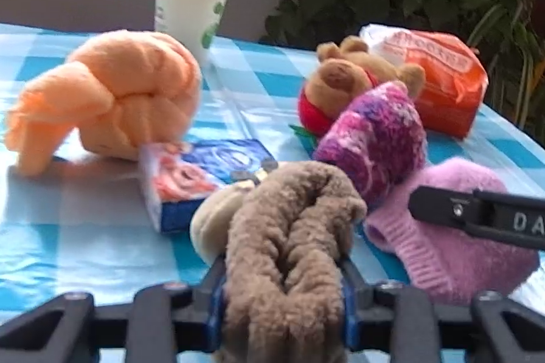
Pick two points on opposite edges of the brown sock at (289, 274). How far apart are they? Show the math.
True size ≈ 3.0 cm
Endpoints: (227, 266), (340, 281)
Apparent size = √((340 - 227)² + (281 - 266)²) = 114 px
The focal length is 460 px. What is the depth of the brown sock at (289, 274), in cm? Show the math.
Depth = focal length × true size / apparent size = 460 × 3.0 / 114 = 12.1 cm
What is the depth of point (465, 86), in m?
0.388
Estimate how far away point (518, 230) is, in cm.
13.9
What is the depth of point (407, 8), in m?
0.737
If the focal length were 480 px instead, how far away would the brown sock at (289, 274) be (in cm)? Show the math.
Depth = focal length × true size / apparent size = 480 × 3.0 / 114 = 12.6 cm
